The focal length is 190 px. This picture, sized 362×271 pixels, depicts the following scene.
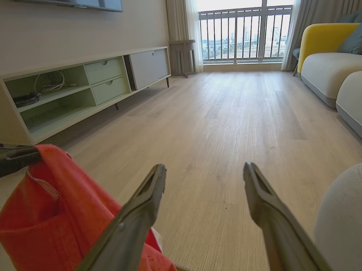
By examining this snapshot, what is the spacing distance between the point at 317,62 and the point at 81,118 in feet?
7.140

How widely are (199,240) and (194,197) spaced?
20.6 centimetres

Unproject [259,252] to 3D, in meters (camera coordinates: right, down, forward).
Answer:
(0.247, 0.370, 0.587)

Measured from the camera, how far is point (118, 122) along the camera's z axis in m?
1.783

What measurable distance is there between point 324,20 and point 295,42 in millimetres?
481

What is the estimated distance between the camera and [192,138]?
1346 millimetres

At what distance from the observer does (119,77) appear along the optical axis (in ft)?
5.904

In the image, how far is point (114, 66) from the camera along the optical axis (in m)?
1.720

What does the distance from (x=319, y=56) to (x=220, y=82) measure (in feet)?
4.202

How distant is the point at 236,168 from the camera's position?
982mm

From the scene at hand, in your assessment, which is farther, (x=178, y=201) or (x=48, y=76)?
(x=48, y=76)

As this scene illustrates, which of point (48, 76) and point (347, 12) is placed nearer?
point (48, 76)

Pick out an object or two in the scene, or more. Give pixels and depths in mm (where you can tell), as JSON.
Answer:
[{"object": "low TV cabinet", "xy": [69, 95]}, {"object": "balcony railing", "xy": [244, 33], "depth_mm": 3445}, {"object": "lifted clothing", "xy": [53, 217]}]

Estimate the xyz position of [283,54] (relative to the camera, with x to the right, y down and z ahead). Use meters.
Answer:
(1.811, -1.435, 3.274)

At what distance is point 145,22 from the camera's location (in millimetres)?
2812

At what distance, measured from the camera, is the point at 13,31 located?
1358 millimetres

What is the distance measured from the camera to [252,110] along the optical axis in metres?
1.685

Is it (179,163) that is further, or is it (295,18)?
(295,18)
